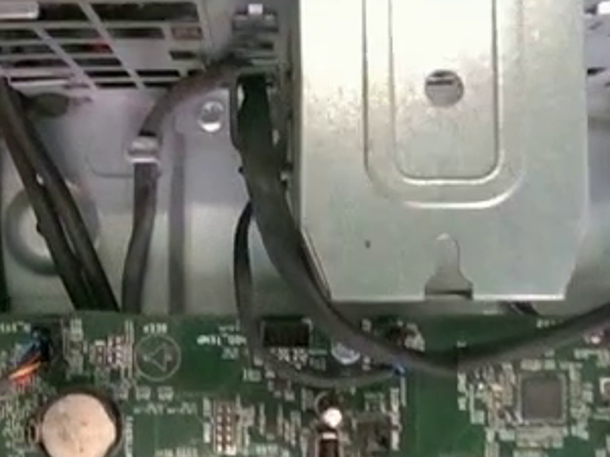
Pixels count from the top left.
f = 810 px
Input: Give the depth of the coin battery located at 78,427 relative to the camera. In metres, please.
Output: 0.207 metres.
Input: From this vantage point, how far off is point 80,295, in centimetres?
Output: 22.4 centimetres.
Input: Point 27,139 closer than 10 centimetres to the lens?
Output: No.
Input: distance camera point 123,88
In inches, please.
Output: 8.7 inches.
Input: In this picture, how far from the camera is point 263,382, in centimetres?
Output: 21.7 centimetres.
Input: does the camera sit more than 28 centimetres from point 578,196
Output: No.
